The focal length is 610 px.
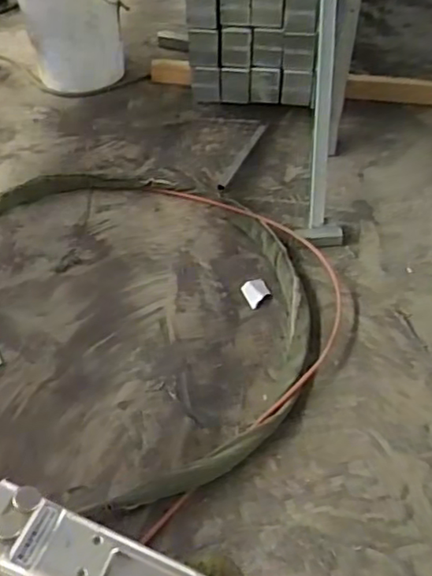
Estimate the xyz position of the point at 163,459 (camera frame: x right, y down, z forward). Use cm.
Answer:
(-9.3, 30.3, 105.4)

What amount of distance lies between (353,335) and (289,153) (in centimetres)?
58.9

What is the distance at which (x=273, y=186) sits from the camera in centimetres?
155.0

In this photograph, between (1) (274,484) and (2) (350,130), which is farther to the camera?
(2) (350,130)

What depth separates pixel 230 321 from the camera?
4.122ft

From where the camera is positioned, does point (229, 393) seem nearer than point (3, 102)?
Yes

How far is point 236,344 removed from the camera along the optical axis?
4.010 ft

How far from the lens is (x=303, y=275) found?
4.365 feet

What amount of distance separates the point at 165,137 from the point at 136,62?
42.6 cm

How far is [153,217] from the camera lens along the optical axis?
1.491 metres

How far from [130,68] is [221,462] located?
4.585 ft

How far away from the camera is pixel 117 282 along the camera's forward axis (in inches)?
52.57

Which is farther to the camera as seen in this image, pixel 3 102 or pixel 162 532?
pixel 3 102

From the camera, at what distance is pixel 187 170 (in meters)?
1.600

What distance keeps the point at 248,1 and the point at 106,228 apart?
645mm

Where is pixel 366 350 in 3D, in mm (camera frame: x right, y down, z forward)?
(295, 124, 1212)

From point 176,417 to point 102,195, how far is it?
0.677 meters

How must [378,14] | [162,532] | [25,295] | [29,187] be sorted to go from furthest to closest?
[378,14], [29,187], [25,295], [162,532]

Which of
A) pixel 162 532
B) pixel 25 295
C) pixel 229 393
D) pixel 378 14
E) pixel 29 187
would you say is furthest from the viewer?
pixel 378 14

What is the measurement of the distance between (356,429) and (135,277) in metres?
0.572

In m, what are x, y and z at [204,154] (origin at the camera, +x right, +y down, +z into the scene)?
(-0.033, -0.352, 1.630)

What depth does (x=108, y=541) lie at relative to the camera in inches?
9.57

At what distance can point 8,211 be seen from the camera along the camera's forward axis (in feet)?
4.918
